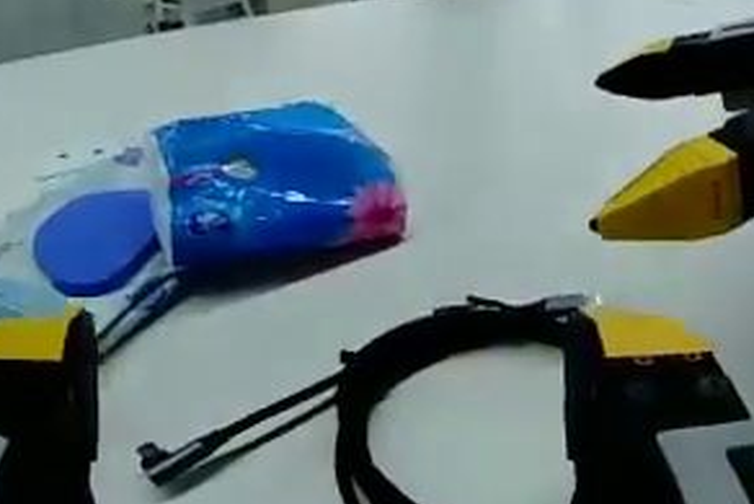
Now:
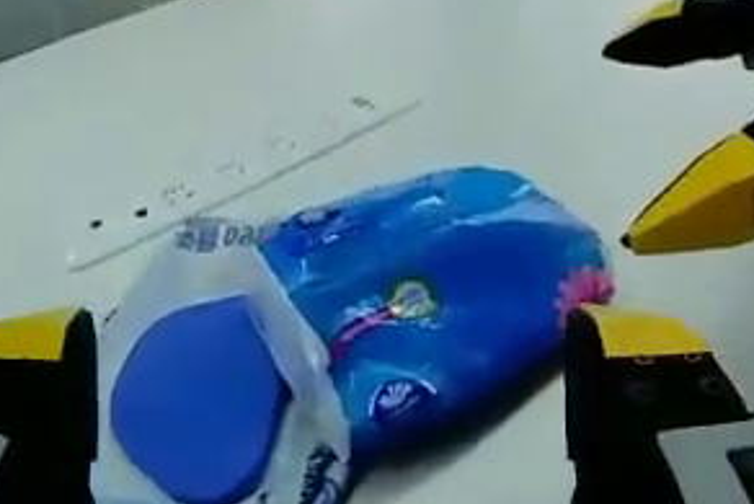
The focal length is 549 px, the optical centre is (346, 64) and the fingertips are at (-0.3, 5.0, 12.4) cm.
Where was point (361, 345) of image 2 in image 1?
[195, 187]
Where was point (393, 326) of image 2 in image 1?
[221, 181]
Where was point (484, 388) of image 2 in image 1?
[283, 244]
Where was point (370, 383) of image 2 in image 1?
[192, 207]
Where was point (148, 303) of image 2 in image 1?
[81, 187]
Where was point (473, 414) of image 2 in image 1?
[275, 262]
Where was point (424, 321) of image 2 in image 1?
[245, 182]
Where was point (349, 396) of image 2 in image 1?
[178, 216]
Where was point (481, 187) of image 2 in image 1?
[310, 115]
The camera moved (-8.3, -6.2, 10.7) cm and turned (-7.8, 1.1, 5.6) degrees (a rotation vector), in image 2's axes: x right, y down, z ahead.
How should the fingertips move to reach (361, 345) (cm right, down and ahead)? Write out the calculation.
Same point in image 1: (195, 187)
Lens distortion: too large to triangulate
Depth by eye ≈ 16.8 cm
Right of the camera ≈ 0.5 cm
Down from the camera ≈ 9.5 cm
From the fingertips = (right, down, depth) - fingertips = (0.5, 9.5, 16.8) - (-0.3, 5.0, 12.4) = (0.8, 4.5, 4.4) cm
Would the fingertips close on that exact spot? no
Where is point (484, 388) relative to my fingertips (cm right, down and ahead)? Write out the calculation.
Same point in image 1: (283, 244)
Lens distortion: too large to triangulate
Depth by eye ≈ 17.1 cm
Right of the camera ≈ 5.0 cm
Down from the camera ≈ 11.9 cm
From the fingertips = (right, down, depth) - fingertips = (5.0, 11.9, 17.1) - (-0.3, 5.0, 12.4) = (5.3, 6.9, 4.7) cm
Would the fingertips close on that exact spot? no
